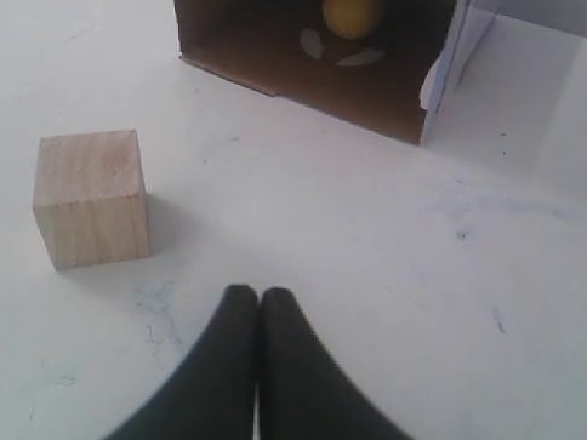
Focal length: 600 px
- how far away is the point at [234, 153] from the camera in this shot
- 466 mm.
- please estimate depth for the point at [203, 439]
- 69 mm.
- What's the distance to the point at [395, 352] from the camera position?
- 365 mm.
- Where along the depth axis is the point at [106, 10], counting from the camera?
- 592 mm.
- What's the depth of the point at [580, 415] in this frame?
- 348 mm.
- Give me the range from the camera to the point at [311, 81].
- 527 mm.
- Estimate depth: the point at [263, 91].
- 515 mm.
